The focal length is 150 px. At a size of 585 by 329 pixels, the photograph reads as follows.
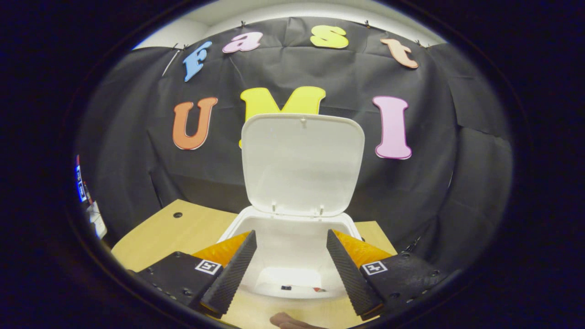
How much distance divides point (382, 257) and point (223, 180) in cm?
65.3

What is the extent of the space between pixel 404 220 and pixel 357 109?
662 millimetres

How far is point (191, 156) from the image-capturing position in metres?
0.587

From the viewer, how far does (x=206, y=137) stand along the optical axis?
0.567 m

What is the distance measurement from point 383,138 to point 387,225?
0.497 metres

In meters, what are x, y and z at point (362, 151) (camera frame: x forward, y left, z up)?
(0.201, -0.104, 0.031)

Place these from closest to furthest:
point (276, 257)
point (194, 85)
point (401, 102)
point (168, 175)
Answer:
point (276, 257), point (401, 102), point (194, 85), point (168, 175)

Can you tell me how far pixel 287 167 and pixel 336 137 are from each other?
91mm

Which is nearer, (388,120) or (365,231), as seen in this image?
(388,120)

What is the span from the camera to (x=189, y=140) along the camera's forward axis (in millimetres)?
572

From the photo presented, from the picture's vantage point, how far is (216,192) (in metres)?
0.624

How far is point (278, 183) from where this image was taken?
0.238 m

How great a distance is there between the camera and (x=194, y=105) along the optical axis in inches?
21.08

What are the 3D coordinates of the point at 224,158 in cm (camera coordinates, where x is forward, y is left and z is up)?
(58.4, 30.1, 5.3)

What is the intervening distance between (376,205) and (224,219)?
709 mm

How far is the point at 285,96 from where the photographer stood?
0.498 meters

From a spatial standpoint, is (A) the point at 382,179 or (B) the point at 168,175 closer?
(A) the point at 382,179

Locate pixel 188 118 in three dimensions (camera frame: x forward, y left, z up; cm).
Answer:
(55.0, 53.1, 29.7)

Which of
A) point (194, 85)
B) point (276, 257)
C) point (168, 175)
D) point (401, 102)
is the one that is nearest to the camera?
point (276, 257)

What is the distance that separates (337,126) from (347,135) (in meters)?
0.022

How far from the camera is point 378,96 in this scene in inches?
17.29

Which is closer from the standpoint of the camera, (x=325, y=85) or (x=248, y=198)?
(x=248, y=198)

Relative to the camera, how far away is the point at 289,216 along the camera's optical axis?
0.849 feet
